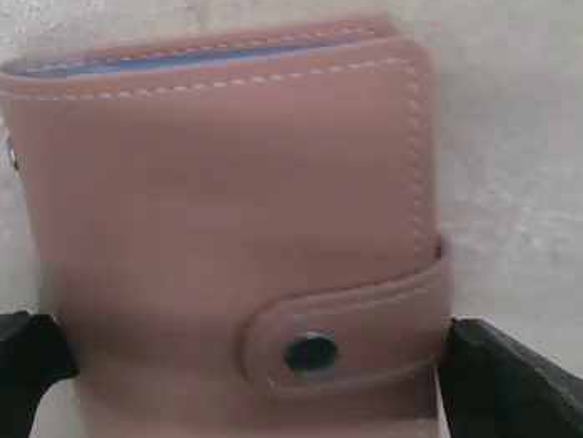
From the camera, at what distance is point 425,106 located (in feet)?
0.402

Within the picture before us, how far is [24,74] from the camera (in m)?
0.124

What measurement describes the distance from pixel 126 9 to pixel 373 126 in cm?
5.1

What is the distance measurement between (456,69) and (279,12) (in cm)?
3.6

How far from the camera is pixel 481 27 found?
0.137 meters

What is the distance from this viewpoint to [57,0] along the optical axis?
0.428 feet

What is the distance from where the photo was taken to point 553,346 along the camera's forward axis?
16.9 centimetres

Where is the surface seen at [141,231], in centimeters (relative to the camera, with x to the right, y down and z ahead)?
(-2.7, 0.2, 12.7)

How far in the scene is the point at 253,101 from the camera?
0.117 meters

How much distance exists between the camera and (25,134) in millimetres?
124

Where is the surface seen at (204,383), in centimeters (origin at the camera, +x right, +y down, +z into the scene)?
(-1.7, 3.2, 13.9)

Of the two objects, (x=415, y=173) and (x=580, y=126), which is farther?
(x=580, y=126)

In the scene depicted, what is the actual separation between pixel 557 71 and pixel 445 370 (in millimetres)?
63

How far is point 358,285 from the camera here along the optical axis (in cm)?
13.3

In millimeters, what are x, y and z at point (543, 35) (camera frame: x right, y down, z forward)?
(48, -35, 138)

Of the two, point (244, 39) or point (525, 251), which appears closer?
point (244, 39)

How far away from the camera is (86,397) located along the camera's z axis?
0.485 feet

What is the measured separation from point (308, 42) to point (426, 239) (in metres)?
0.043

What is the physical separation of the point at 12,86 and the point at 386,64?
63 millimetres

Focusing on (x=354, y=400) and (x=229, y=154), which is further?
(x=354, y=400)

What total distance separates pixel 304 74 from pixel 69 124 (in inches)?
1.58
